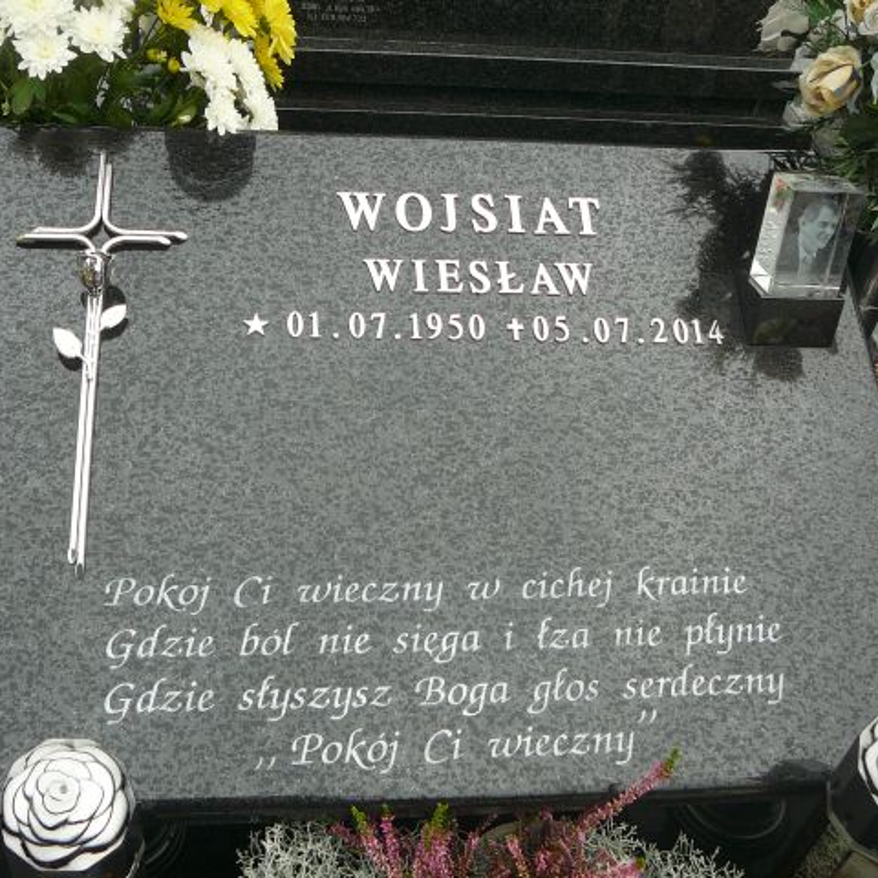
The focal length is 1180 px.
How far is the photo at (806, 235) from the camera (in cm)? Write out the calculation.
Edges: (820, 174), (790, 297)
Actual size ≈ 11.6 cm
Size in the image = sqrt((820 - 790)^2 + (297 - 174)^2) = 127 px
Depth = focal length * actual size / size in the image = 1180 * 11.6 / 127 = 107.8 cm
